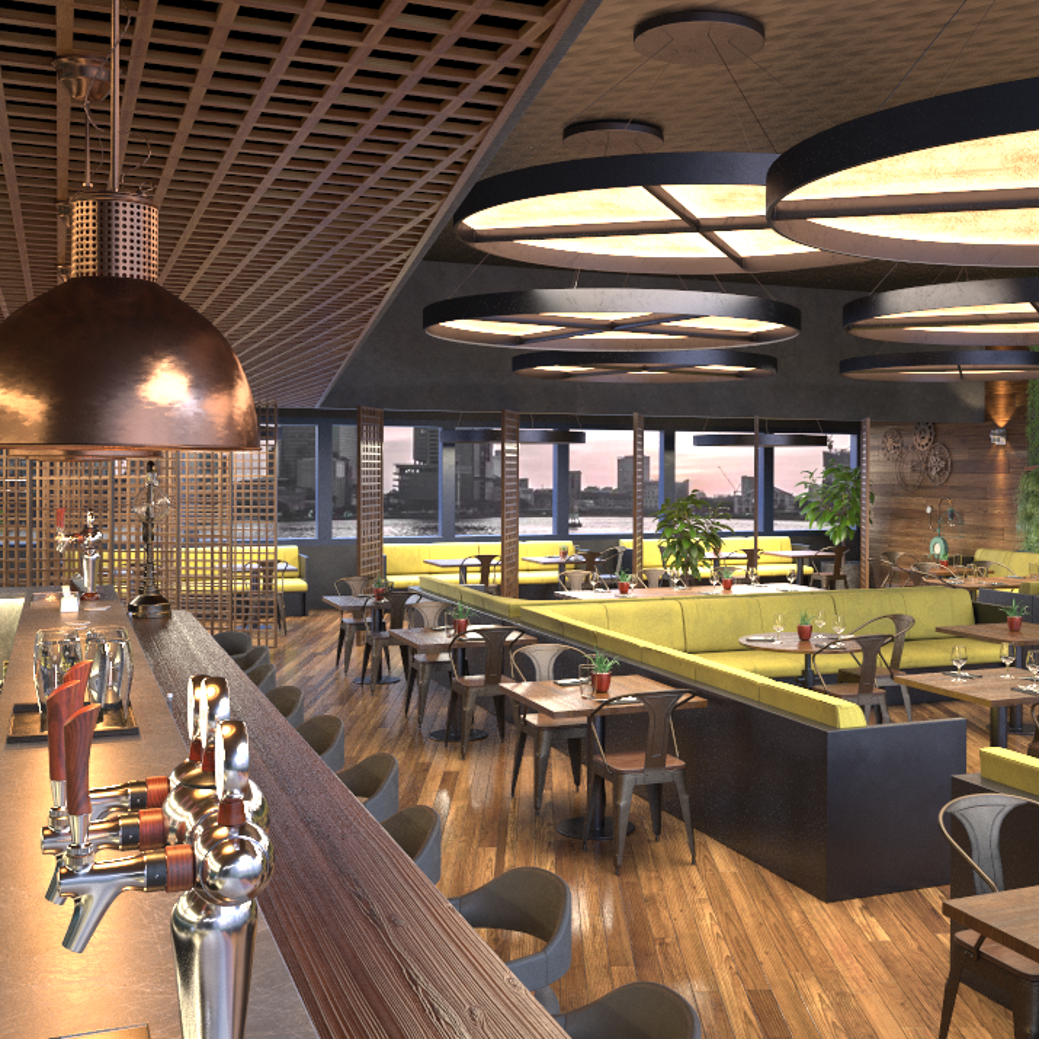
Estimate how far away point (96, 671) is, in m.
3.028
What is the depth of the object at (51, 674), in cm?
295.8
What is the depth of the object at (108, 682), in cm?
299.0
